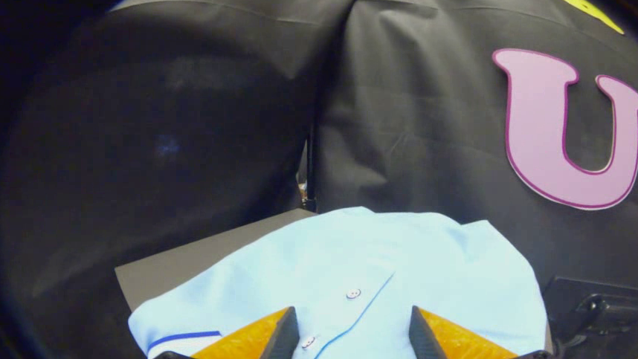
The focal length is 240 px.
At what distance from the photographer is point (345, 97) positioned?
16.37 inches

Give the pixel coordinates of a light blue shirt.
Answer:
(392,264)

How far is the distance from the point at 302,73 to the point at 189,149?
0.661ft

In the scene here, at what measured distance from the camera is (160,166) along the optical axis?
0.788 feet

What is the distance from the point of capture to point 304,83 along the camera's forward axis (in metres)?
0.353

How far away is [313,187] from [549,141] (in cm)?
43.8

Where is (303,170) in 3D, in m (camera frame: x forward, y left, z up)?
(0.479, 0.032, 0.021)

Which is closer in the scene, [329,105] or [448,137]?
[448,137]

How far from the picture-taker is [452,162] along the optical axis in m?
0.355

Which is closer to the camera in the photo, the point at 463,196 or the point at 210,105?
the point at 210,105

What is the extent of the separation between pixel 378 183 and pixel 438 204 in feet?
0.369

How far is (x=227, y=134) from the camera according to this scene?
29.4cm

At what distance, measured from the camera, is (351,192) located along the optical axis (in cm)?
44.2

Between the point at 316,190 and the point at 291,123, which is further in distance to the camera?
the point at 316,190

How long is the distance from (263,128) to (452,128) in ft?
0.947

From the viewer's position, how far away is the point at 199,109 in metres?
0.252

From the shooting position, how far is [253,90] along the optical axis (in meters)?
0.294

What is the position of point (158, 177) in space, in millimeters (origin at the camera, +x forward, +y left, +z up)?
(242, 189, 13)
